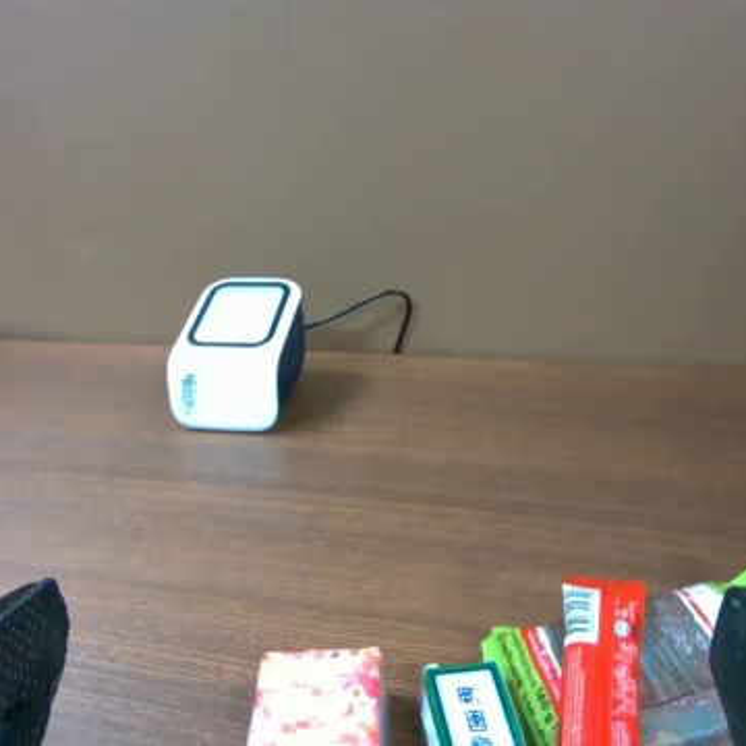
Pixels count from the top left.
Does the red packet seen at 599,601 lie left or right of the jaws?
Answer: right
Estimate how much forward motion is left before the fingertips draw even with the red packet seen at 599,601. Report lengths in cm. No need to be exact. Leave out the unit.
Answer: 14
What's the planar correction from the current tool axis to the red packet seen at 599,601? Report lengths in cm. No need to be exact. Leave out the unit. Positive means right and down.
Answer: (9, 13)
